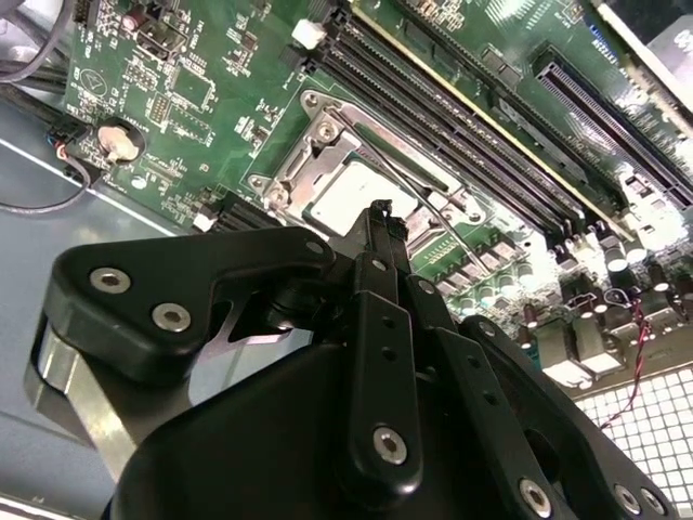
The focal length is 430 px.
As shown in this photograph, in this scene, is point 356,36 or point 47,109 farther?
point 47,109

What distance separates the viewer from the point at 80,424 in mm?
79

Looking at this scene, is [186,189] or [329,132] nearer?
[329,132]

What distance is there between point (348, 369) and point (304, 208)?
14.5 centimetres

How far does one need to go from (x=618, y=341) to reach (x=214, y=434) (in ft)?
0.775

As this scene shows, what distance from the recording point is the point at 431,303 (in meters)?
0.119

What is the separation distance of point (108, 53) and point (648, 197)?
9.38 inches

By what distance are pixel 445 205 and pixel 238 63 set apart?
109 mm

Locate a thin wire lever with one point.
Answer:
(441, 218)

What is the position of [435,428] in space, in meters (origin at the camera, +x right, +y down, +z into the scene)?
(0.017, 0.032, 0.080)

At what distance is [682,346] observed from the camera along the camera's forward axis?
207 mm

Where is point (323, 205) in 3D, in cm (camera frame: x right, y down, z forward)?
(-1.1, -2.6, 21.0)

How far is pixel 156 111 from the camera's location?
19.8cm

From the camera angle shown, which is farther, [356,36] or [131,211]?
[131,211]

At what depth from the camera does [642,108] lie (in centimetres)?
15.8

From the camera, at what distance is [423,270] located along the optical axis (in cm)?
24.1

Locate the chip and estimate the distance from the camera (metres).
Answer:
(352,195), 0.202 metres

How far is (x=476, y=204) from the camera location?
0.663ft

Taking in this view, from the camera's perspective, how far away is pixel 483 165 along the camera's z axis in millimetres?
186
